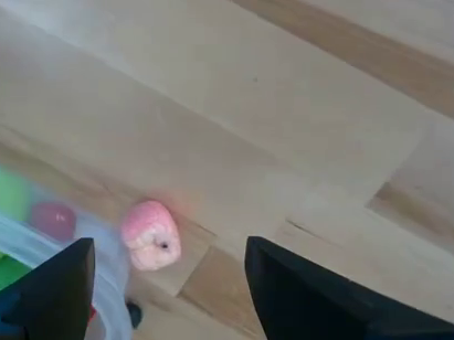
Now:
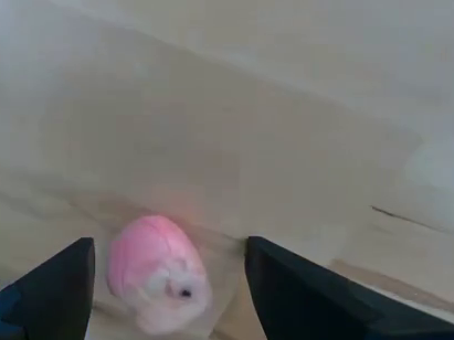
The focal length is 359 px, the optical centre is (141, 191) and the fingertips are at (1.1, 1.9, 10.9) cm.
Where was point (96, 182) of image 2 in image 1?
[120, 173]
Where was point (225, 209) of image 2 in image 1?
[200, 206]
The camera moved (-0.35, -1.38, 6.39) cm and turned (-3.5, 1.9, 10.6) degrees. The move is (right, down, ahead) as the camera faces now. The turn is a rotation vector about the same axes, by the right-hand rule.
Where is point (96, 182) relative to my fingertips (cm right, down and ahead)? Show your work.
Same point in image 1: (120, 173)
Lens distortion: small
Without the rotation = (120, 173) rotated by (3.5, -1.9, -10.6) degrees = (103, 156)
Shift in y = 156 - 182 = -26 px
Pixels from centre = 156 - 191 = -35 px
Depth = (focal length * move down - pixels from centre * move ahead) / shift = (359 * (-1.38) - (-35) * 6.39) / (-26) = (-495.42 - (-223.65)) / (-26) = -271.77 / (-26) = 10.5 cm
Right of the camera = (x - centre x) * depth / focal length = (96 - 141) * 10.5 / 359 = -1.3 cm
Down from the camera = (y - centre y) * depth / focal length = (182 - 191) * 10.5 / 359 = -0.3 cm
Offset = (right, down, depth) - fingertips = (-1.3, -0.3, 10.5) - (1.1, 1.9, 10.9) = (-2.4, -2.2, -0.4) cm
If I closed now, would that point be between the fingertips? no
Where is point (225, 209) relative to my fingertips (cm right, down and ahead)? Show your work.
Same point in image 1: (200, 206)
Lens distortion: small
Without the rotation = (200, 206) rotated by (3.5, -1.9, -10.6) degrees = (188, 174)
Shift in x = 188 - 225 = -37 px
Pixels from centre = 188 - 141 = 47 px
Depth = (focal length * move right - pixels from centre * move ahead) / shift = (359 * (-0.35) - 47 * 6.39) / (-37) = (-125.65 - 300.33) / (-37) = -425.98 / (-37) = 11.5 cm
Right of the camera = (x - centre x) * depth / focal length = (225 - 141) * 11.5 / 359 = 2.7 cm
Down from the camera = (y - centre y) * depth / focal length = (209 - 191) * 11.5 / 359 = 0.6 cm
Offset = (right, down, depth) - fingertips = (2.7, 0.6, 11.5) - (1.1, 1.9, 10.9) = (1.6, -1.3, 0.6) cm
If I closed now, would that point be between the fingertips? maybe
